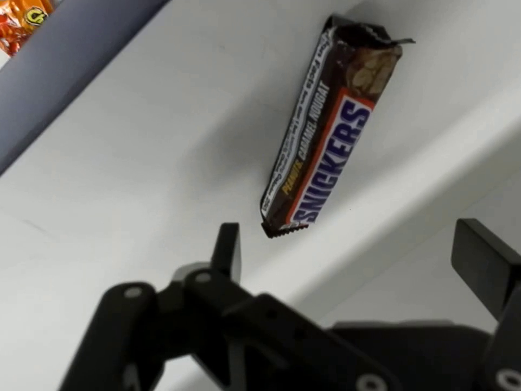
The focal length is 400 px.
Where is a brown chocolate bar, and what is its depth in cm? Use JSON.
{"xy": [356, 56], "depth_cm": 15.0}
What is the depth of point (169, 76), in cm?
14.1
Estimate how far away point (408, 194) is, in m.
0.292
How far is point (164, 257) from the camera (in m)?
0.211
